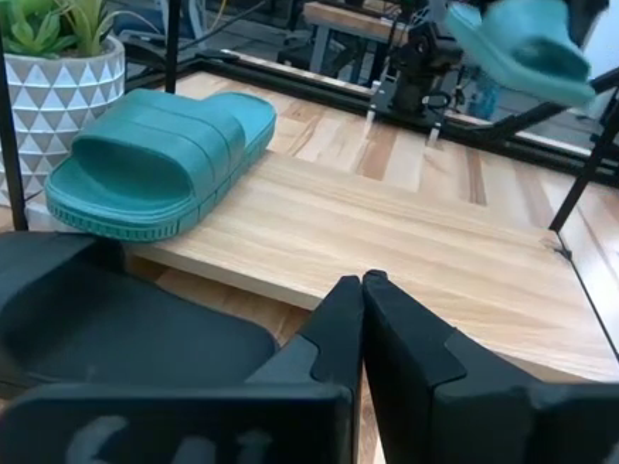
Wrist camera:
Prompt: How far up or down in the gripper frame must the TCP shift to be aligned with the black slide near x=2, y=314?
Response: Down: 6 centimeters.

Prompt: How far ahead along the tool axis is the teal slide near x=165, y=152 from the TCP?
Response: 20 centimeters.

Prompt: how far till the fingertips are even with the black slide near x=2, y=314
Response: 8 centimeters.

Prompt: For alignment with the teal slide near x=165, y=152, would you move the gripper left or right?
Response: Left.

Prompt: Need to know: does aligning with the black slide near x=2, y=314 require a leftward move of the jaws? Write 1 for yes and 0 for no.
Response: 1

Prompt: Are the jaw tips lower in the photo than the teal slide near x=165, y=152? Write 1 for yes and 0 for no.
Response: 1.

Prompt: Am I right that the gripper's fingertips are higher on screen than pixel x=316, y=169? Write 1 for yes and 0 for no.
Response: 0.

